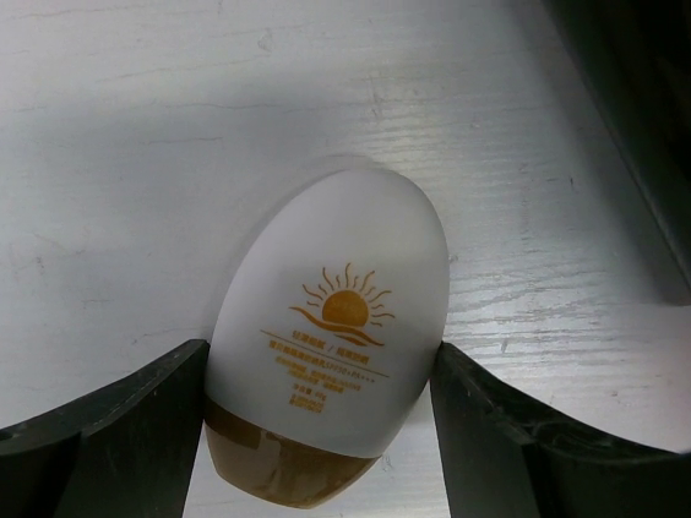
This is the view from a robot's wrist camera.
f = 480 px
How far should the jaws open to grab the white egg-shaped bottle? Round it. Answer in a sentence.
I'd say 6 cm.
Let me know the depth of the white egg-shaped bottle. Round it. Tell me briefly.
Roughly 12 cm.
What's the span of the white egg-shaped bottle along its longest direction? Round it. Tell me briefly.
10 cm end to end.
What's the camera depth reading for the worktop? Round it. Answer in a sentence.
That's 14 cm.
